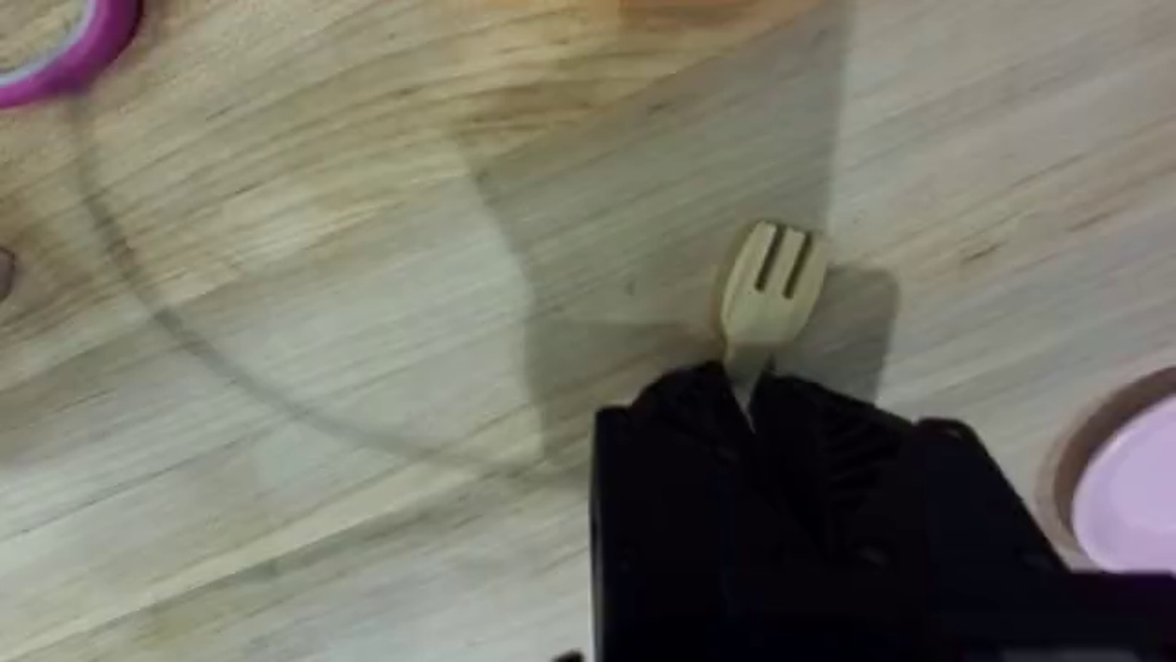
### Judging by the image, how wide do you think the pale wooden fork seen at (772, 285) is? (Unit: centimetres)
about 2.7 cm

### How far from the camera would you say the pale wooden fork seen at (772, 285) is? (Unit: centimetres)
about 20.1 cm

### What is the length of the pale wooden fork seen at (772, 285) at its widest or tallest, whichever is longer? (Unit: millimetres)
about 50 mm

